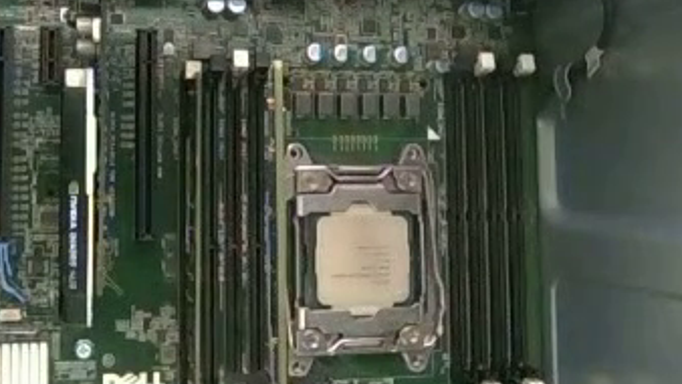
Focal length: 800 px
Give me the width of the CPU, please. Round it. Say it as you would aloud.
Answer: four centimetres
Give the depth of the CPU relative to the camera. Round it. Say it as you would aloud.
Answer: thirty-five centimetres
